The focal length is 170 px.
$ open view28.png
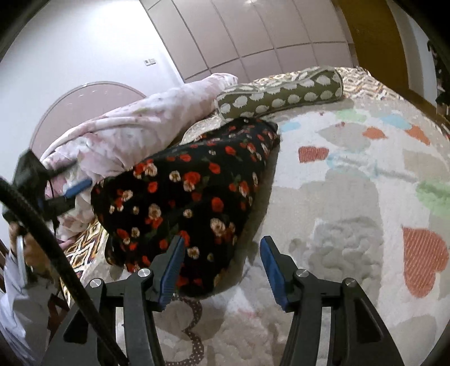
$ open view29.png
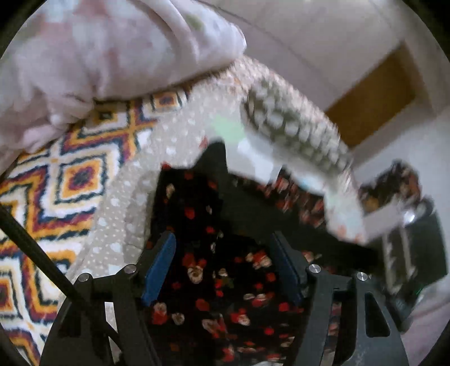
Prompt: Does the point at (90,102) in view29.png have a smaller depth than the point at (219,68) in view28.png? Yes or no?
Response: Yes

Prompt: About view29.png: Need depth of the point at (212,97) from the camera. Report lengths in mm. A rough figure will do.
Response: 402 mm

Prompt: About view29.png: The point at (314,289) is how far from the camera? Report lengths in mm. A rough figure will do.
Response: 57 mm

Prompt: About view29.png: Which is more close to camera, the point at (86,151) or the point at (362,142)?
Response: The point at (86,151)

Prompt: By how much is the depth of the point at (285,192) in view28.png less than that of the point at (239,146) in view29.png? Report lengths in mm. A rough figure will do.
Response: 125 mm

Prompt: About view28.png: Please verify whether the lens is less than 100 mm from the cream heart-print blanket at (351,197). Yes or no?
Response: No

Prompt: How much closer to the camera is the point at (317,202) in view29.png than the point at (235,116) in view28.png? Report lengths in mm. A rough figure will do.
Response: 96 mm

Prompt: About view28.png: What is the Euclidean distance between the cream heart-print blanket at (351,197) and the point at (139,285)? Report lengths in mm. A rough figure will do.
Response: 239 mm

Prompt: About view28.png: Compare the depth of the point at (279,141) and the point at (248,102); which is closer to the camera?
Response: The point at (279,141)

